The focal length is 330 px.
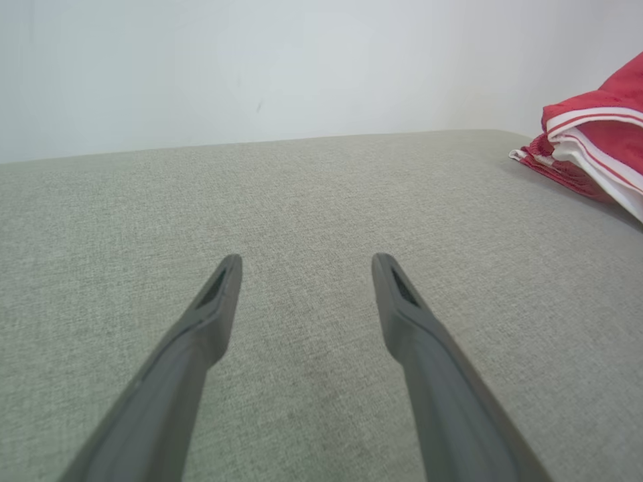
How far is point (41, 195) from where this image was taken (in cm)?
20.6

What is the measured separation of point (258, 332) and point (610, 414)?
16.9 cm

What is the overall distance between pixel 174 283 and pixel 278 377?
71 mm

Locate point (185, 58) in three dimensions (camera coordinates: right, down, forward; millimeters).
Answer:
(-183, -246, 417)

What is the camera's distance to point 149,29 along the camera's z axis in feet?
1.248

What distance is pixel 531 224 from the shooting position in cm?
28.2

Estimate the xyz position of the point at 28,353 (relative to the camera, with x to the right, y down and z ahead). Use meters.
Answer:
(-0.117, 0.045, 0.120)

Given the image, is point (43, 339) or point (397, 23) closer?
point (43, 339)

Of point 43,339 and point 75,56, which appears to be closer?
point 43,339

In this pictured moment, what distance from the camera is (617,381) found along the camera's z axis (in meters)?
0.170

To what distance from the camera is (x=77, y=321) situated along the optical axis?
135mm

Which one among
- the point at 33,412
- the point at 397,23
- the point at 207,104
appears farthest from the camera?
the point at 397,23

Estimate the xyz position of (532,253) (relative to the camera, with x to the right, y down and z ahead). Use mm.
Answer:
(153, 9, 245)

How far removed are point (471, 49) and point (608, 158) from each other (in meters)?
0.443

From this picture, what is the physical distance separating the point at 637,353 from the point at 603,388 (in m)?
0.047

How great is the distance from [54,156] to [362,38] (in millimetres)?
487

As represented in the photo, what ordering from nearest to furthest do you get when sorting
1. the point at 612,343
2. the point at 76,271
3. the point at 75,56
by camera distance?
the point at 76,271 < the point at 612,343 < the point at 75,56

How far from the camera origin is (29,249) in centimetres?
16.2

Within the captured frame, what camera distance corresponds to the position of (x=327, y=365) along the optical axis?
144 millimetres

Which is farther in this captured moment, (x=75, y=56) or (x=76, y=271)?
(x=75, y=56)

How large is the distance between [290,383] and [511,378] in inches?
4.16

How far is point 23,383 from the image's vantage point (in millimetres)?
111

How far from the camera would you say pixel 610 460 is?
0.137m
